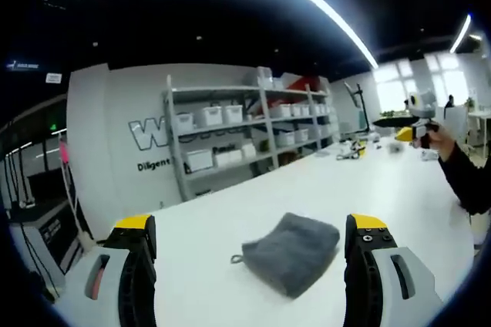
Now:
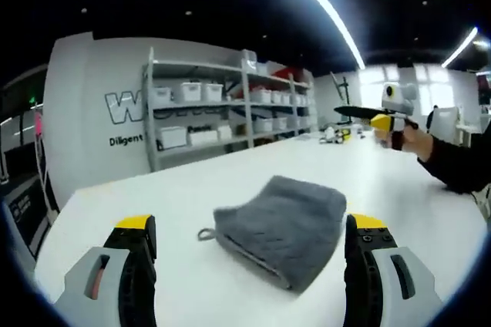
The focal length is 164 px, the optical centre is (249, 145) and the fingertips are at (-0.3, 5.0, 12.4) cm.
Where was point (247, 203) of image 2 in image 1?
[265, 237]
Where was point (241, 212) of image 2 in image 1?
[260, 245]
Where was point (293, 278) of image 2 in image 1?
[290, 288]
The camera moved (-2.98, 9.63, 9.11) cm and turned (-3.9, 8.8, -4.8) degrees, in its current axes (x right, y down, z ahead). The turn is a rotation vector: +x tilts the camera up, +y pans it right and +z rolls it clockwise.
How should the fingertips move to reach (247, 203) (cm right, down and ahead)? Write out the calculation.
In image 1: (265, 237)
Lens distortion: too large to triangulate
Depth by eye: about 27.1 cm
Right of the camera: about -0.4 cm
Down from the camera: about 10.2 cm
From the fingertips = (right, down, depth) - fingertips = (-0.4, 10.2, 27.1) - (-0.3, 5.0, 12.4) = (-0.1, 5.2, 14.7) cm
If I closed now, would that point be between the fingertips? no
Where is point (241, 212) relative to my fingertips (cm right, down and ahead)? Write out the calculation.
In image 1: (260, 245)
Lens distortion: too large to triangulate
Depth by eye: about 24.2 cm
Right of the camera: about -1.2 cm
Down from the camera: about 10.6 cm
From the fingertips = (right, down, depth) - fingertips = (-1.2, 10.6, 24.2) - (-0.3, 5.0, 12.4) = (-0.9, 5.6, 11.8) cm
If I closed now, would that point be between the fingertips? no
